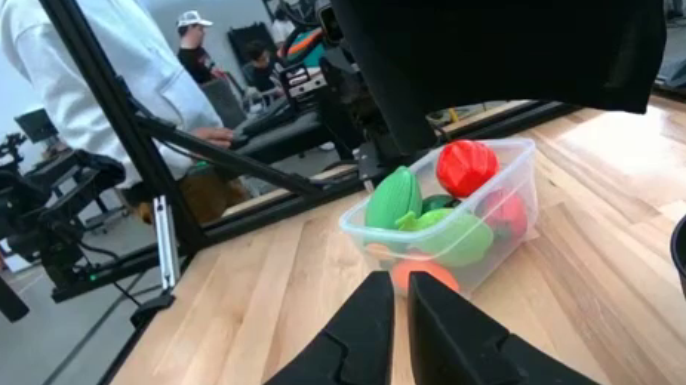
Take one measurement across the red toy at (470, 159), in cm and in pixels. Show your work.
Physical span ≈ 5.6 cm
Opposite edges: (441, 185), (486, 146)
Span in the image = √((486 - 441)² + (185 - 146)²) = 60 px
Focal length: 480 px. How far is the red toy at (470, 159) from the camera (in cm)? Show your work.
Depth = focal length · physical span / span in the image = 480 · 5.6 / 60 = 44.8 cm
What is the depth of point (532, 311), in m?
0.358
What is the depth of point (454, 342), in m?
0.074
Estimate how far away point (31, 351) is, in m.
3.107
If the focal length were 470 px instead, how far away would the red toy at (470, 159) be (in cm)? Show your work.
Depth = focal length · physical span / span in the image = 470 · 5.6 / 60 = 43.9 cm
